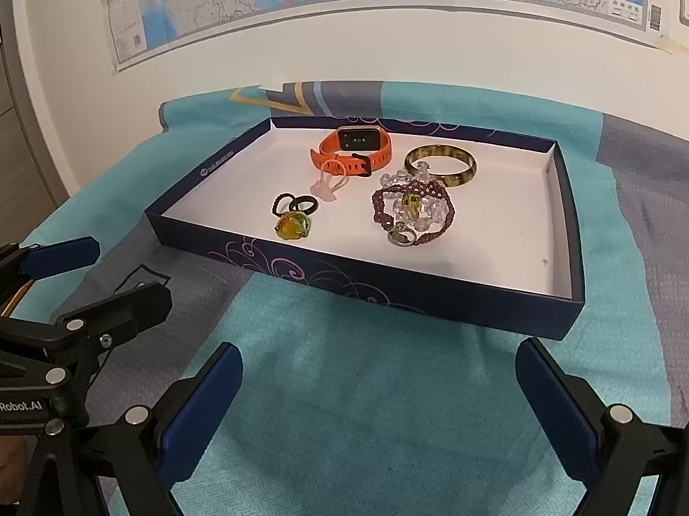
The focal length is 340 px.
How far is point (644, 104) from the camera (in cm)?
26.0
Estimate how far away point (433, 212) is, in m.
0.226
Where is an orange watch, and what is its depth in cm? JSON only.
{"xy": [373, 139], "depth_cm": 30.7}
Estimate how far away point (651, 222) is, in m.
0.210
